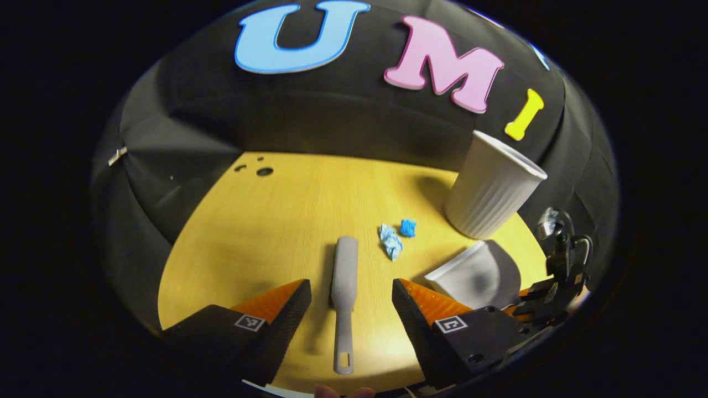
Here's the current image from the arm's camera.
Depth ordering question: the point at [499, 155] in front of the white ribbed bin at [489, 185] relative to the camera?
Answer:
yes
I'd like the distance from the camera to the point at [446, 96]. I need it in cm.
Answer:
33 cm
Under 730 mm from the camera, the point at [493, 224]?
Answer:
yes
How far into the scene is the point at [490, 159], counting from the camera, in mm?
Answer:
262 mm
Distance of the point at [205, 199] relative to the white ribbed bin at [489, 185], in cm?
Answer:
66 cm
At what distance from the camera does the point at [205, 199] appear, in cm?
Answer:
34 cm
